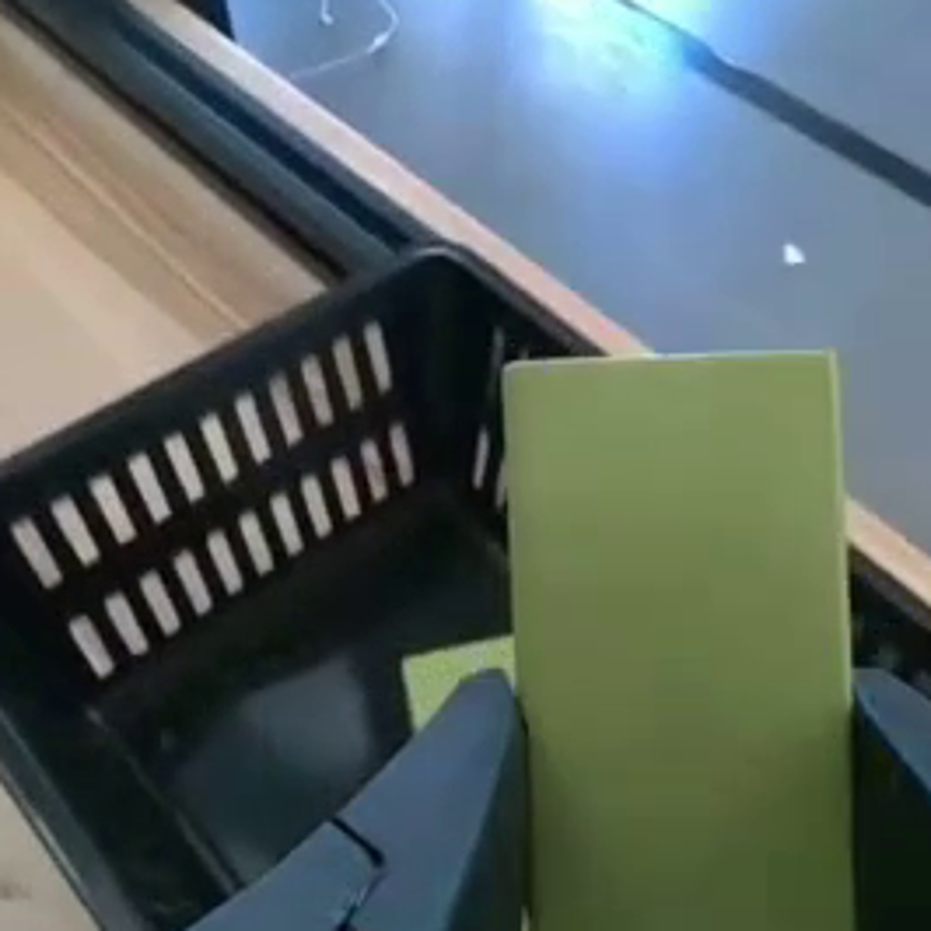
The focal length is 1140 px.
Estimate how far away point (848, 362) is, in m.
1.574
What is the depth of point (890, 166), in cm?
185.7
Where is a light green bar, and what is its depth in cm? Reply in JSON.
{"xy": [673, 656], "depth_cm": 10.1}
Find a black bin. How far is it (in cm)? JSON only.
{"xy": [211, 582], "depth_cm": 21.4}
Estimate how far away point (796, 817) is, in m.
0.100
